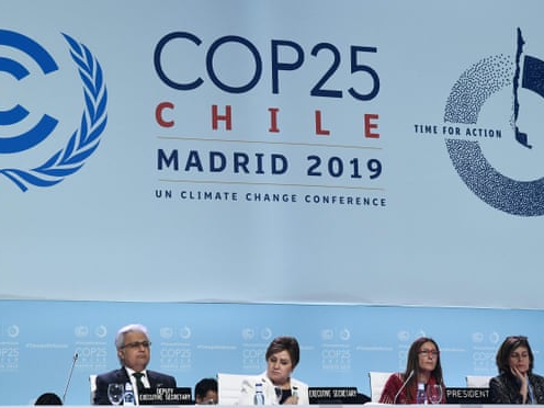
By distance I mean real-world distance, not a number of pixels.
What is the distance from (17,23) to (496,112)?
321 cm

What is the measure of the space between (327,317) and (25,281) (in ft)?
6.28

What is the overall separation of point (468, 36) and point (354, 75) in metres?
0.90

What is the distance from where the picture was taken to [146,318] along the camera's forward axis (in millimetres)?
6938

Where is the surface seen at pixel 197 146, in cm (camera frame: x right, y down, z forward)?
(-47, -36, 705)

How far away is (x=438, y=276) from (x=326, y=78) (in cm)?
149

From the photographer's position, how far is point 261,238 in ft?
23.2

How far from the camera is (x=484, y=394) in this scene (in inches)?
233

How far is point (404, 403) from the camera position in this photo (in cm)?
660

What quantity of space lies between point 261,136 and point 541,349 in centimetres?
237

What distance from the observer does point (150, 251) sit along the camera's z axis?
6.88m

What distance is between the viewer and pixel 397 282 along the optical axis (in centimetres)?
721

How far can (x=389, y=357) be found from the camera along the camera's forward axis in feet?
23.7

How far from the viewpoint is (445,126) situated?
7.50 meters

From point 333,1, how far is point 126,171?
1.81 m

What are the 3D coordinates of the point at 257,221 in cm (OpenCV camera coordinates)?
(-9, 11, 708)

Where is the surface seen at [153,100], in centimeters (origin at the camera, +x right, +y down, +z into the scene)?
(-75, -65, 703)

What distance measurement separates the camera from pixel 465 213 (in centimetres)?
743
